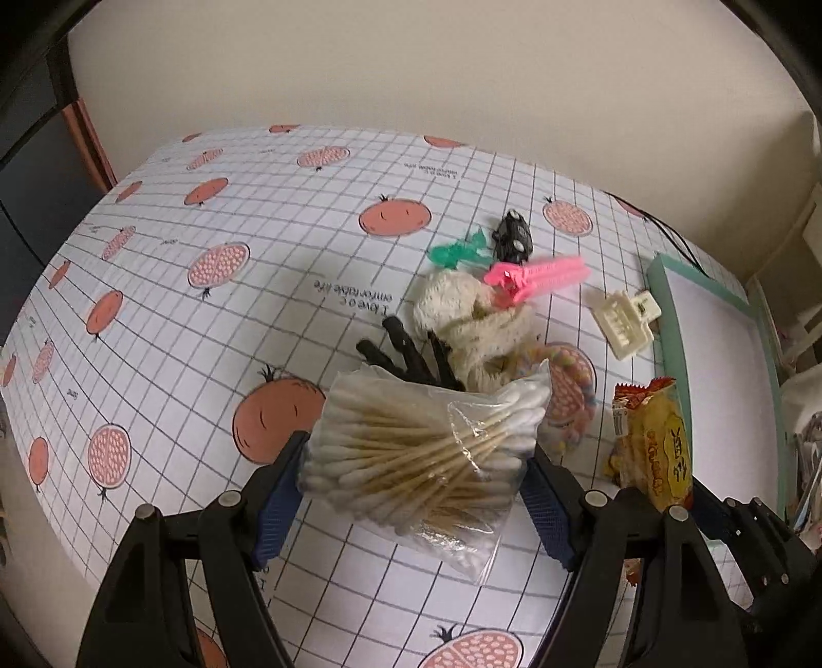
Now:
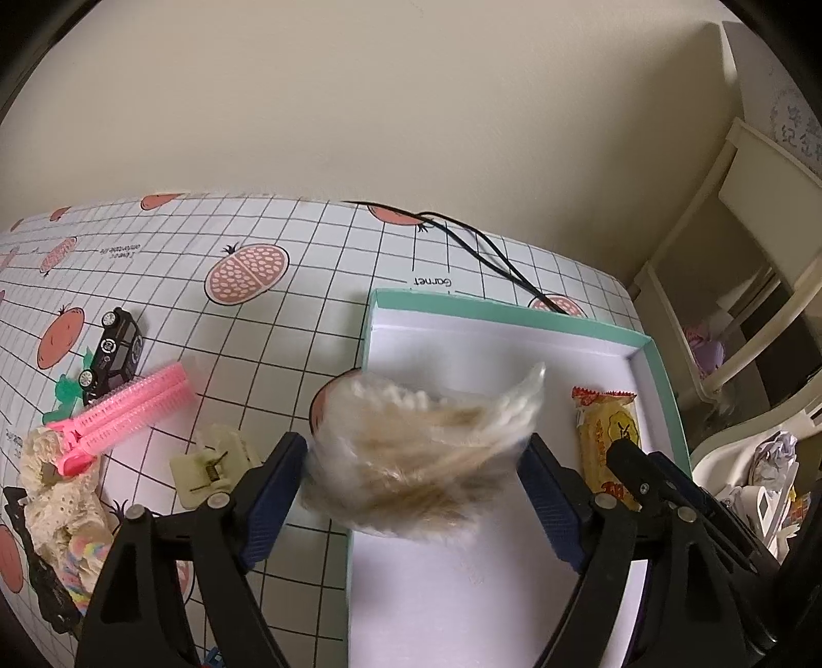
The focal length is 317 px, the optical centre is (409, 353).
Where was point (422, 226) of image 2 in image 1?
[645, 219]
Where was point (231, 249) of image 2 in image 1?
[549, 200]
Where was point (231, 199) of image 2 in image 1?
[521, 163]
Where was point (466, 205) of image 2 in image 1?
[656, 209]
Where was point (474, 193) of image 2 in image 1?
[662, 203]
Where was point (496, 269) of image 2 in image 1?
[685, 256]
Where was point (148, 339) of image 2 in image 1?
hidden
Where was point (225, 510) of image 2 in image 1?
on the gripper
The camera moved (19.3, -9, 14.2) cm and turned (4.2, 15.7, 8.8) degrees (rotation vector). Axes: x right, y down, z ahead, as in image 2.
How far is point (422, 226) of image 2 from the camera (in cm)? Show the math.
In image 1: (645, 219)
Lens distortion: too large to triangulate
Estimated depth ≈ 27.7 cm
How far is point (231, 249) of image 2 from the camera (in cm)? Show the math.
In image 1: (549, 200)
Lens distortion: too large to triangulate
Estimated depth ≈ 22.2 cm
